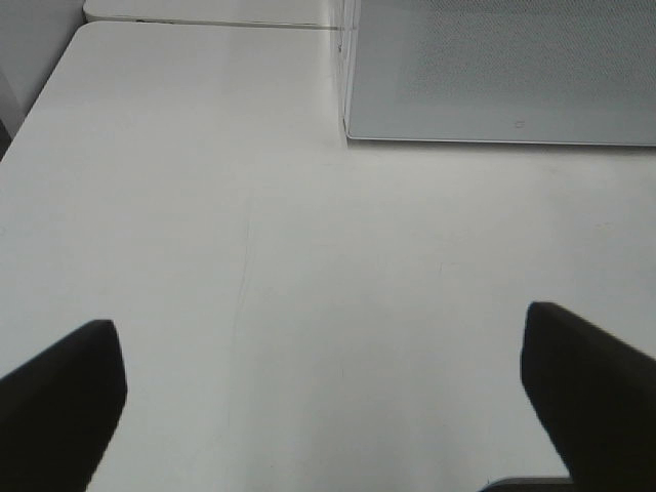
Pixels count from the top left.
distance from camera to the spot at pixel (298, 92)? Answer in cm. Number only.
60.2
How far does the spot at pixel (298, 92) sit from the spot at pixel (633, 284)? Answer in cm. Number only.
39.7
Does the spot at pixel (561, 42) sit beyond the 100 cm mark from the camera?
No.
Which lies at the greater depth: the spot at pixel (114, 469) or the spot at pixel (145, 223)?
spot at pixel (145, 223)
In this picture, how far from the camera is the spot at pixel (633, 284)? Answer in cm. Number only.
43.6
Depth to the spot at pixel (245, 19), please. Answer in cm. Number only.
70.6
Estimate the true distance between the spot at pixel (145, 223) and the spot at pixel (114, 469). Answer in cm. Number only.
20.9
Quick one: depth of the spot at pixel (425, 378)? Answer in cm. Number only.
37.5
